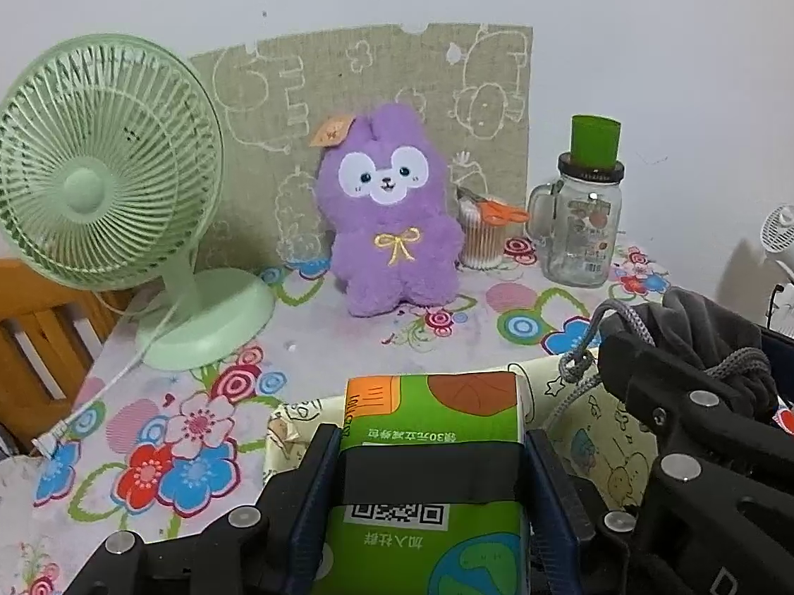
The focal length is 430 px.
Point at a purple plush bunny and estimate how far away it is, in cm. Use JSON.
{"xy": [392, 216], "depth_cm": 40.8}
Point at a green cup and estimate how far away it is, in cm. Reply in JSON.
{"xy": [595, 142], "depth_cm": 38.3}
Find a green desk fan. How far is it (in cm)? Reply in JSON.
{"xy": [106, 184], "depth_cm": 23.2}
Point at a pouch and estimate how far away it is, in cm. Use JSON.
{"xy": [706, 346], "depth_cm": 11.8}
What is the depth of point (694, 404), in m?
0.077
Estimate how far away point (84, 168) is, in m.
0.216
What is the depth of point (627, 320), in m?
0.125
